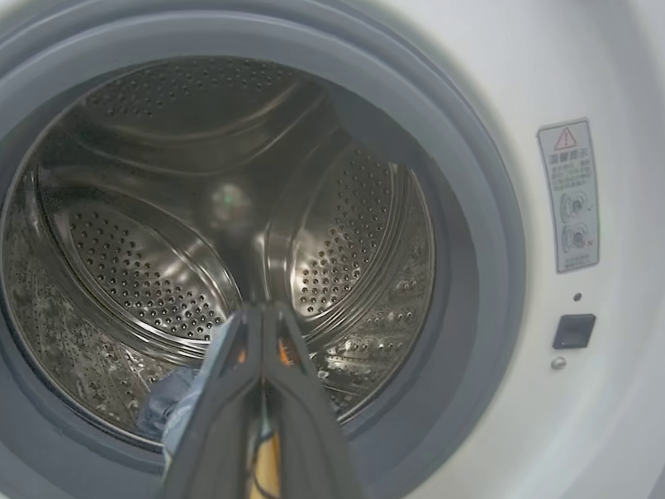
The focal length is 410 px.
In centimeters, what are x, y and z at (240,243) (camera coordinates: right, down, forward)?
(-11.4, -0.7, 49.3)

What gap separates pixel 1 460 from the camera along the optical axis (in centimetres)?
20.3

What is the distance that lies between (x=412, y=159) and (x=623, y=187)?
104 mm

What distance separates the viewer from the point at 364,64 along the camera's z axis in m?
0.17

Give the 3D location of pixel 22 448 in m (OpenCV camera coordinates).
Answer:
(-0.184, 0.120, 0.220)

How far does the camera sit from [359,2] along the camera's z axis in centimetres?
16.9

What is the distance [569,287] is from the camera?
0.24m

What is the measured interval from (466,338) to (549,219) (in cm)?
8.1

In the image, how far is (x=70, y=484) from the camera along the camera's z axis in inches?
9.05

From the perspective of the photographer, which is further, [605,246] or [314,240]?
[314,240]

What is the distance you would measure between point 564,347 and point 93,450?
1.012 ft

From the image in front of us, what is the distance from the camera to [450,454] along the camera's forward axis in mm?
251

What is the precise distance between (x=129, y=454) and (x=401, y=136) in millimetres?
288

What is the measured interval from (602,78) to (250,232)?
370 millimetres

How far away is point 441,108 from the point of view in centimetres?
19.1

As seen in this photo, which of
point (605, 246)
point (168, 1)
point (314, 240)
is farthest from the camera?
point (314, 240)

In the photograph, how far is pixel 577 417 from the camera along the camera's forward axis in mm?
261

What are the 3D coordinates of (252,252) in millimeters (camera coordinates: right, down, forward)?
(-101, 4, 501)

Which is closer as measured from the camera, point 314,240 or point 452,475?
point 452,475

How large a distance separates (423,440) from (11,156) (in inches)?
11.20

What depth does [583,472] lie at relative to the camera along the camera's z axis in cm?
26.5

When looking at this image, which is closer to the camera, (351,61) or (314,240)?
(351,61)

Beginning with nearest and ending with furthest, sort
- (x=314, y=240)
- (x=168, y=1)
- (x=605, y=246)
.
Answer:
(x=168, y=1) < (x=605, y=246) < (x=314, y=240)
